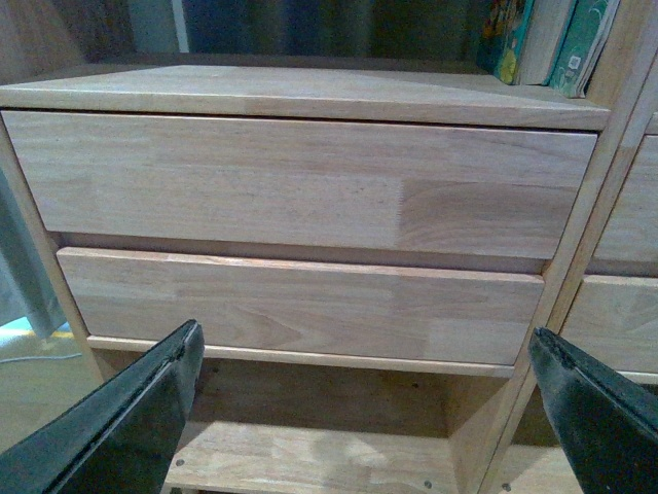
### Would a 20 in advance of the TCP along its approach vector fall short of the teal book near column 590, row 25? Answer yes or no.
no

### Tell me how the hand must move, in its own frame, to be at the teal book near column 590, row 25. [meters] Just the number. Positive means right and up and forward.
+0.227, +0.063, +0.339

